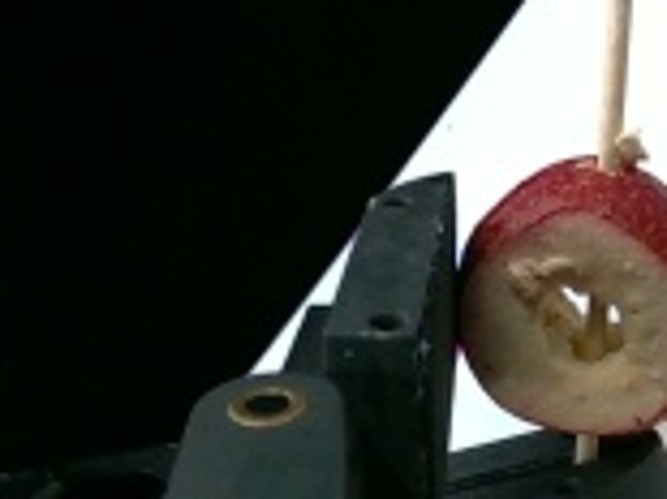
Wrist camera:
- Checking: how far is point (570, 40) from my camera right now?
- ~46.9 centimeters
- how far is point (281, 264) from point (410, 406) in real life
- ~132.5 centimeters
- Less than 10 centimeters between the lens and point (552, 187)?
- yes
